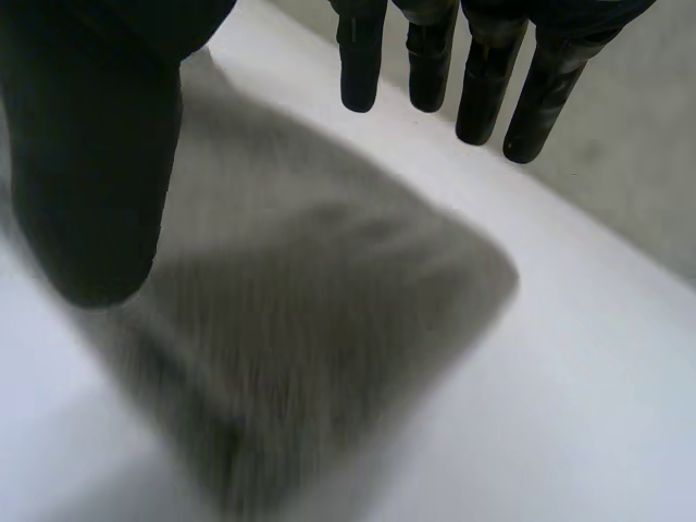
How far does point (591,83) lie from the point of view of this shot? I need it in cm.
56.7 centimeters.

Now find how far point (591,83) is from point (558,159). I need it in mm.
105 millimeters.

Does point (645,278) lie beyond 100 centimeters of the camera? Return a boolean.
False

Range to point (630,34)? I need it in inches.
20.9 inches.

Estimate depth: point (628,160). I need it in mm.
562 millimeters.

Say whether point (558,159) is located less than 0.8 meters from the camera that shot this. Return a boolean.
True

